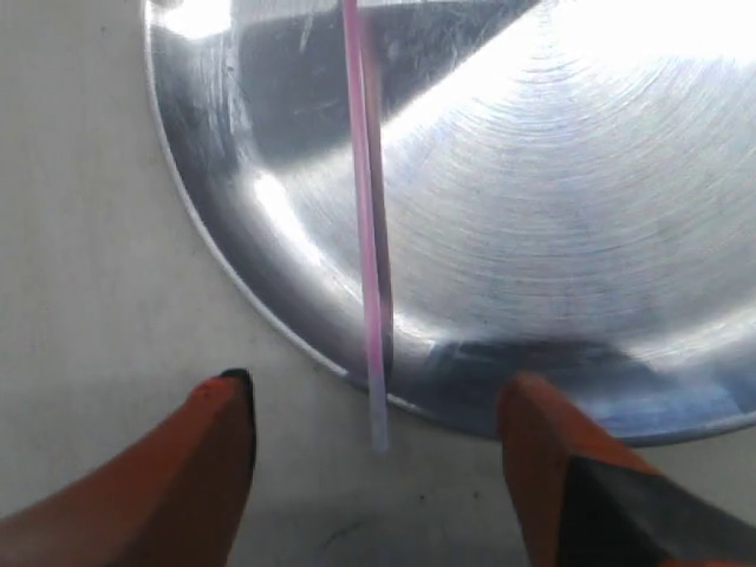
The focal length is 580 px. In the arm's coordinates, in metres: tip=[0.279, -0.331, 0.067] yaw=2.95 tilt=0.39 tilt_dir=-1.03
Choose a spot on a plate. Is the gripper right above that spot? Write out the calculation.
Plate: at (571, 154)
Spot straight below the gripper: (439, 339)
Error right in the image: about 0.039 m
Error up in the image: about 0.058 m
Image right, in the arm's axes = (cos(yaw), sin(yaw)) = (cos(2.95), sin(2.95)) = (-0.982, 0.190)
Image up, in the arm's axes = (-sin(yaw), cos(yaw)) = (-0.190, -0.982)
Move = error right * image right + error up * image up = 0.039 * (-0.982, 0.190) + 0.058 * (-0.190, -0.982) = (-0.049, -0.050) m
New position = tip + move = (0.279, -0.331) + (-0.049, -0.050) = (0.230, -0.381) m
Distance to move = sqrt((-0.049)^2 + (-0.050)^2) = 0.070 m
Lined up (within 0.02 m)? 0.070 >= 0.02, so no
